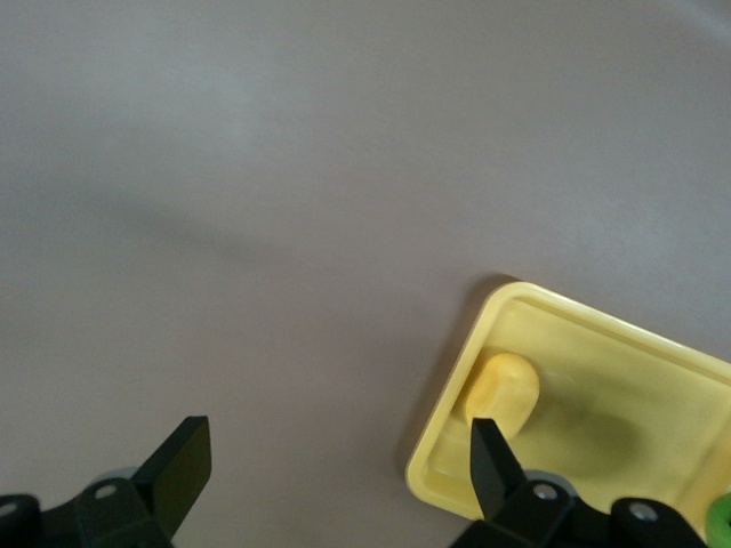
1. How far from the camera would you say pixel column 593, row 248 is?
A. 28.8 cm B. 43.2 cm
B. 43.2 cm
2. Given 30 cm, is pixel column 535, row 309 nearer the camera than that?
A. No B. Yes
A. No
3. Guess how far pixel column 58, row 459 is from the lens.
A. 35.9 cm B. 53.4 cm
B. 53.4 cm
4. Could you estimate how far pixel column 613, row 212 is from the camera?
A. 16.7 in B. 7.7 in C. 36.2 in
A. 16.7 in
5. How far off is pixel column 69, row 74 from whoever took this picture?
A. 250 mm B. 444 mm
B. 444 mm
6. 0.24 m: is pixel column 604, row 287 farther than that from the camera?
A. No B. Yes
B. Yes
